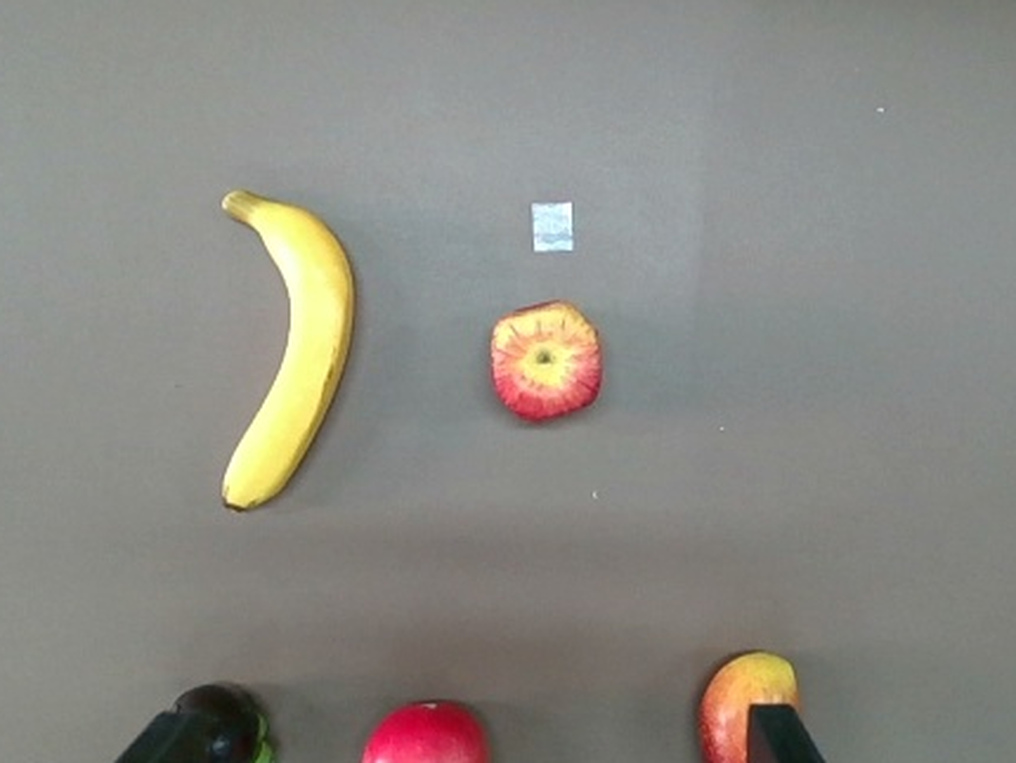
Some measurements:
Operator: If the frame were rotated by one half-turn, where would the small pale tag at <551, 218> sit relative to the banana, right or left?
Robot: left
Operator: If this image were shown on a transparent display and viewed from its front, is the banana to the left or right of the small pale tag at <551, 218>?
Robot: left
